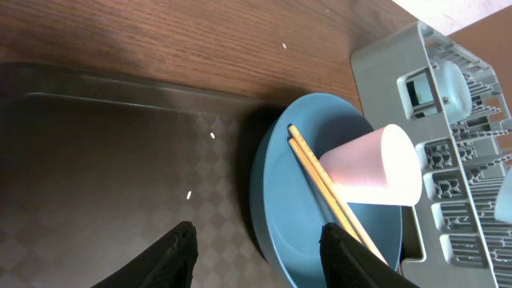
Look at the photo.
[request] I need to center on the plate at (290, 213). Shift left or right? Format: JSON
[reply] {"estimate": "right"}
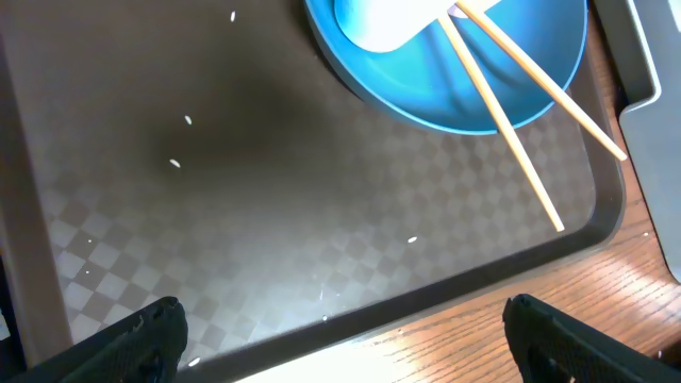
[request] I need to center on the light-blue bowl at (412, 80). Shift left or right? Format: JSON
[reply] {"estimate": "right"}
